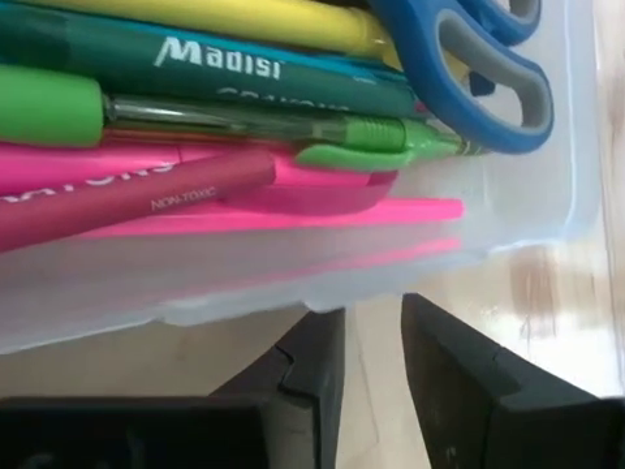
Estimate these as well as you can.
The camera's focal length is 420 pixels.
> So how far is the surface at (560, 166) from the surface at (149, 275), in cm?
around 20.3 cm
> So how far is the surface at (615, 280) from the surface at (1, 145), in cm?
around 30.3 cm
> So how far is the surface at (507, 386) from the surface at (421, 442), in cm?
around 9.7 cm
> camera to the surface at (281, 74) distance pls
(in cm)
around 8.3 cm
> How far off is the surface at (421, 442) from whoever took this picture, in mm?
around 143 mm
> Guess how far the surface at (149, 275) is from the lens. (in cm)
around 9.1 cm
